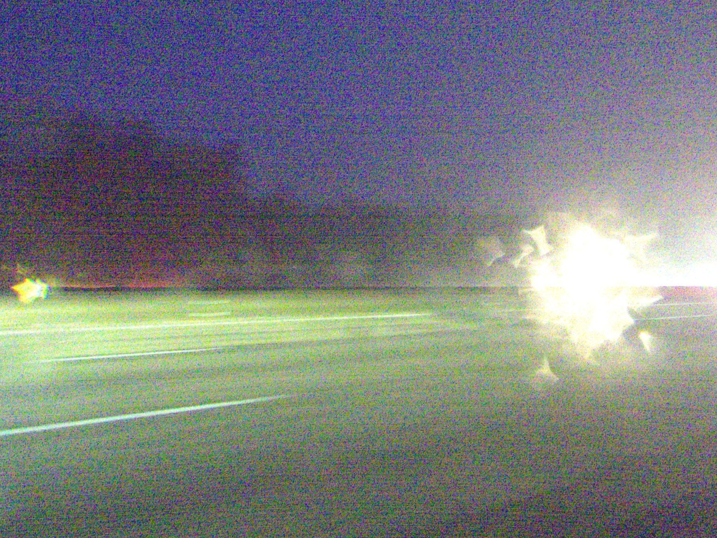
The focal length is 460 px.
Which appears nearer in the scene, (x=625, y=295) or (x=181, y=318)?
(x=181, y=318)

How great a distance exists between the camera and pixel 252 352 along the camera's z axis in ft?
26.9

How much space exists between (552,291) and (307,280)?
35.0ft

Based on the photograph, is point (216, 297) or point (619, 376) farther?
point (216, 297)

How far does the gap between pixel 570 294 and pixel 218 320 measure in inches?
603

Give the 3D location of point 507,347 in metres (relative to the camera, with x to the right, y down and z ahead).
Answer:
(2.85, 1.44, 8.67)

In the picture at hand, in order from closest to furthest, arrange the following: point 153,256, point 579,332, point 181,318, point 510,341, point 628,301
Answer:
point 510,341 → point 579,332 → point 181,318 → point 628,301 → point 153,256

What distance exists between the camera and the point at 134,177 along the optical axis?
41.9 m

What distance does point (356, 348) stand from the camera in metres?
8.86

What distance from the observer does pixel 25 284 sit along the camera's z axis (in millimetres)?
14201

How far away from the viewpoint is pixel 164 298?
43.1 feet

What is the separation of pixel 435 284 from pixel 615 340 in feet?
37.1

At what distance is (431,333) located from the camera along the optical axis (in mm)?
10476

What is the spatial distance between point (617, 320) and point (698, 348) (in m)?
4.31

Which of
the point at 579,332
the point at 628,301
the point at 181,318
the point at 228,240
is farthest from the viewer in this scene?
the point at 228,240

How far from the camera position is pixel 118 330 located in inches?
423

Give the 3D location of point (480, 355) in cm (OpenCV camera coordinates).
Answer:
(216, 146, 803)

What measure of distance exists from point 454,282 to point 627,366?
547 inches

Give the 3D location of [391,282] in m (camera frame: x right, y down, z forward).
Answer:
(1.42, 0.54, 19.41)

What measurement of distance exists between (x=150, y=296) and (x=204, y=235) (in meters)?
34.2

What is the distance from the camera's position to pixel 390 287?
1620 centimetres

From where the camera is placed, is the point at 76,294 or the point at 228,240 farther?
the point at 228,240

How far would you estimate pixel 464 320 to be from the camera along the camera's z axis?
13.0 metres
